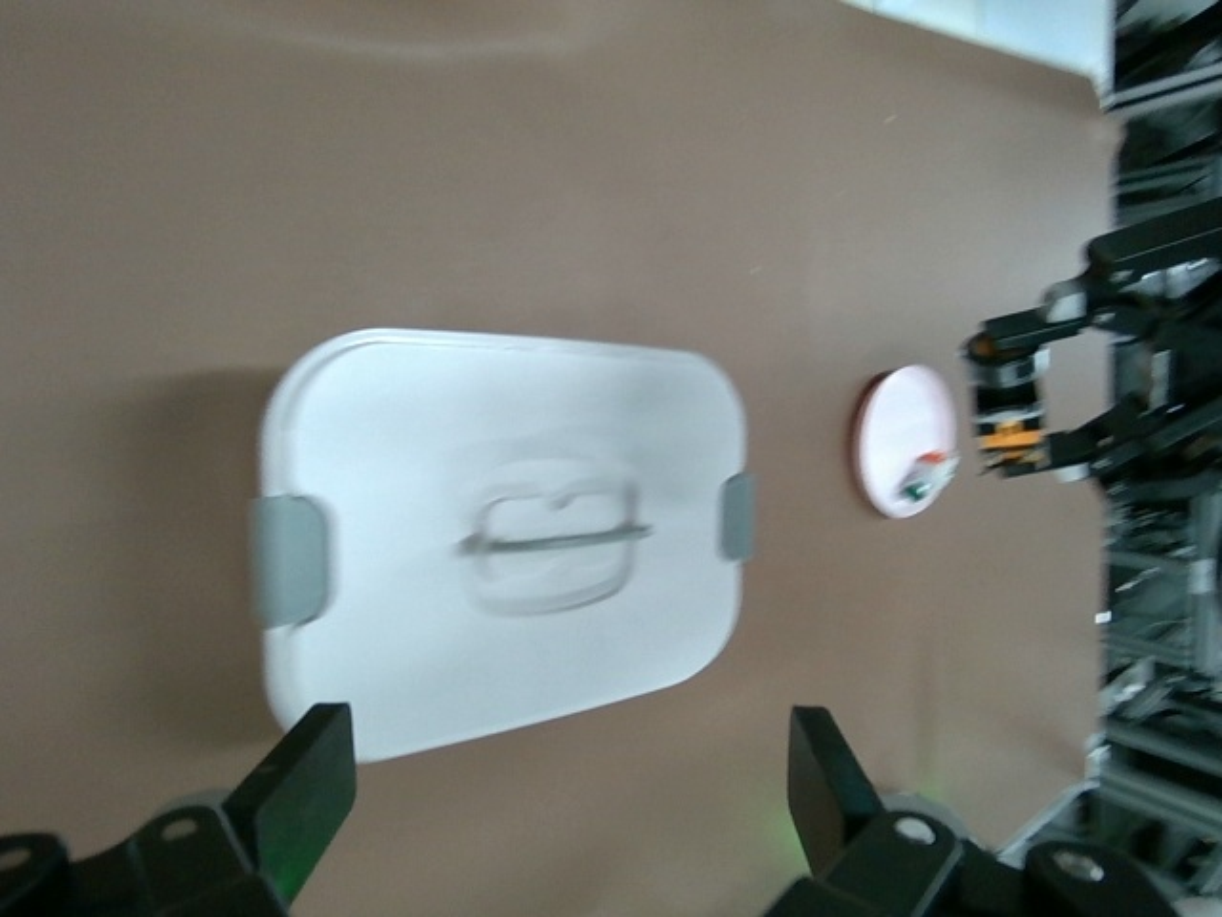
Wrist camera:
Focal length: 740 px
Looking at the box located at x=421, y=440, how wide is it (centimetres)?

Approximately 23.7 cm.

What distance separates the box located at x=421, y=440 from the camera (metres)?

Approximately 0.405 m.

